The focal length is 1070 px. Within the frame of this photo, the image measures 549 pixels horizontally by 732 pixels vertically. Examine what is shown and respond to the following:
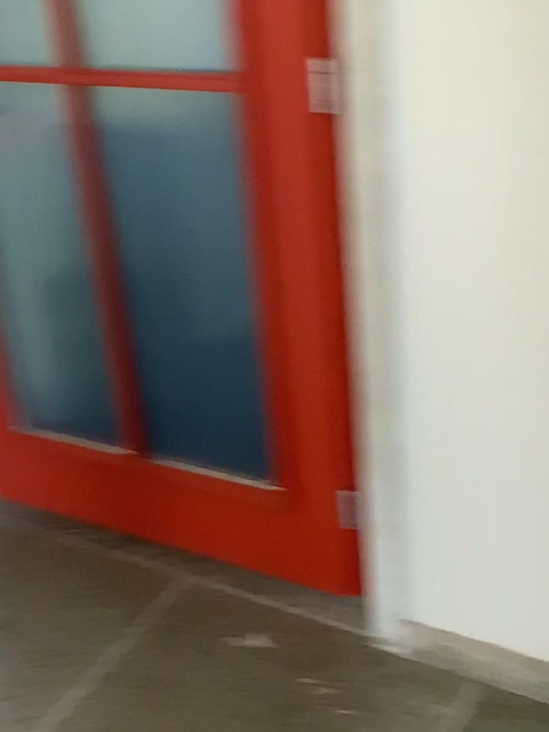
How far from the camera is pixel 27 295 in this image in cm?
234

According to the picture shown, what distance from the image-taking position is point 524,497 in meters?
1.87

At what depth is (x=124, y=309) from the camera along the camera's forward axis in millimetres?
2247

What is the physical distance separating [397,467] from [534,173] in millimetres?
625

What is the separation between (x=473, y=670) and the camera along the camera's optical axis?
2063 millimetres

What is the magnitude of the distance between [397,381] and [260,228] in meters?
0.37

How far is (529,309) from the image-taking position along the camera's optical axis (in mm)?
1699

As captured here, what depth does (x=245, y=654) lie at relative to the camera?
218 cm

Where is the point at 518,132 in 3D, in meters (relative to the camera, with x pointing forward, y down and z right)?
(1.57, -0.34, 0.36)

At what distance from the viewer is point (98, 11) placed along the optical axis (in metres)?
1.95

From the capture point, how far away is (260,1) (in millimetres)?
1746

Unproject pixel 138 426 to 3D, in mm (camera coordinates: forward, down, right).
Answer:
(2358, 133, -298)

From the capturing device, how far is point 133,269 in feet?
7.20

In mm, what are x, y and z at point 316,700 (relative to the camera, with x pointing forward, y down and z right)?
(2051, 634, 79)

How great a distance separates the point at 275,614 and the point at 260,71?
1124mm
